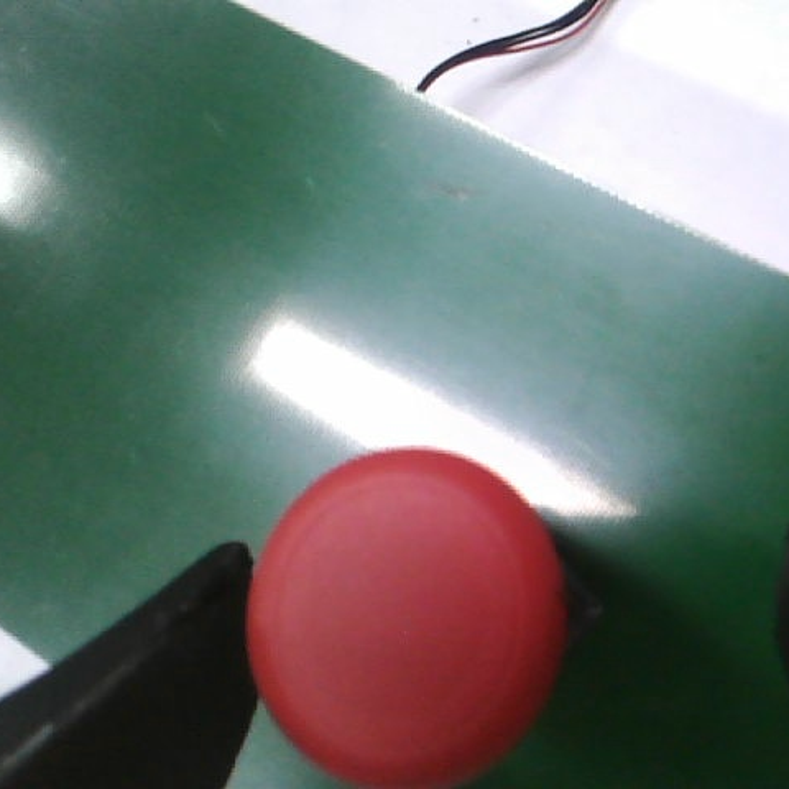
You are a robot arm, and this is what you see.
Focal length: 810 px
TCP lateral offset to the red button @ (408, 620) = Left: 1.4 centimeters.
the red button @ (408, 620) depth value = 8.8 centimeters.
